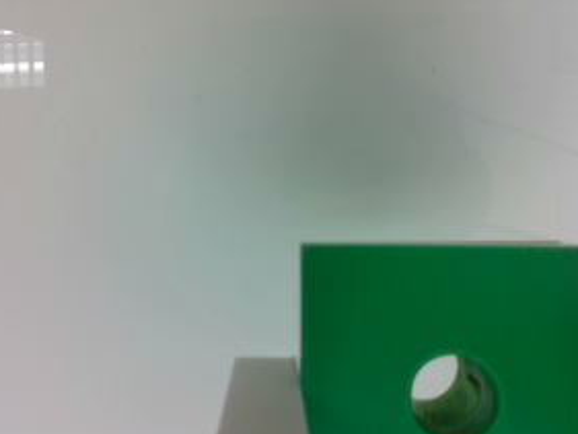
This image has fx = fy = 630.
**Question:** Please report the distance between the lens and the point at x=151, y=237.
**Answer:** Approximately 22.6 cm.

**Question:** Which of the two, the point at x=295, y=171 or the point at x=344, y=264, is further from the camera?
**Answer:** The point at x=295, y=171.

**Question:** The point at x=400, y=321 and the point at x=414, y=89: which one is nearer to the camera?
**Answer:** The point at x=400, y=321.

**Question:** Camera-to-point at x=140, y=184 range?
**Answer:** Approximately 22.6 cm.

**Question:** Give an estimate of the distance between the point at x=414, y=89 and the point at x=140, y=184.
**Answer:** Approximately 10.3 cm.

